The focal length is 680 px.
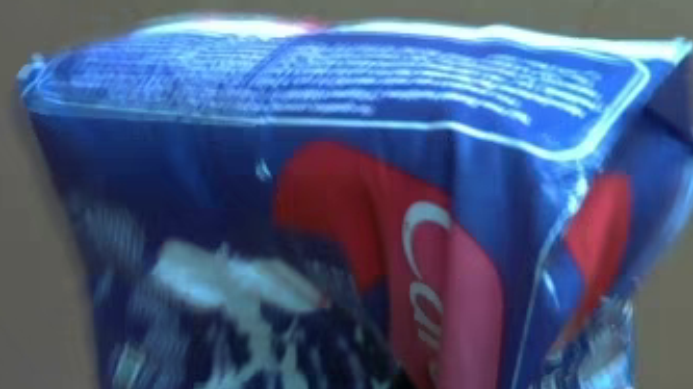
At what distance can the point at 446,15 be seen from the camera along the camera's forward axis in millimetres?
265

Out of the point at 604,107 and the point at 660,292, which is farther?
the point at 660,292

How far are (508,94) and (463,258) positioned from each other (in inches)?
0.79

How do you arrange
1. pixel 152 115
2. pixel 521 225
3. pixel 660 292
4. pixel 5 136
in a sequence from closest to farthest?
pixel 521 225
pixel 152 115
pixel 660 292
pixel 5 136

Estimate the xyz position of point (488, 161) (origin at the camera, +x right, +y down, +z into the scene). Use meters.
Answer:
(0.015, -0.004, 0.070)

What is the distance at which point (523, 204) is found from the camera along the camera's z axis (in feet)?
0.225

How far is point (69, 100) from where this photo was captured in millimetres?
120

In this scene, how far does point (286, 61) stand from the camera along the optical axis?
0.100 metres

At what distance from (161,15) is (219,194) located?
0.199 metres

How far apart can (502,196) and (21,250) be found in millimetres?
306

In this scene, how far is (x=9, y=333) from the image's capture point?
0.346 meters

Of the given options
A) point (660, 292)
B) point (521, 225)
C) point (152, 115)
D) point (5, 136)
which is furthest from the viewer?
point (5, 136)

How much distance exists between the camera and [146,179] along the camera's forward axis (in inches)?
4.48

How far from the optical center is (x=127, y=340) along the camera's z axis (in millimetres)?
138

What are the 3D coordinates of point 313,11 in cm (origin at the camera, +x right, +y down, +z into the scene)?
(-1.3, -7.4, 27.2)

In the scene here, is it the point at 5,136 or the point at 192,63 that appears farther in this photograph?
the point at 5,136

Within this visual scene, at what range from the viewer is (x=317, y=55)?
9.8cm

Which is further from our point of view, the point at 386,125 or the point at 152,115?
the point at 152,115

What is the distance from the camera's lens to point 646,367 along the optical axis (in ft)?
0.995

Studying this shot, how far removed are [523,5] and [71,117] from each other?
191 mm

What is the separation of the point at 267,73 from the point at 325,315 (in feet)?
0.121

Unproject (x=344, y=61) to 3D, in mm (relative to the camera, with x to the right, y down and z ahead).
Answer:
(0, -19, 94)

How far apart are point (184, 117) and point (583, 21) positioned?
7.91 inches
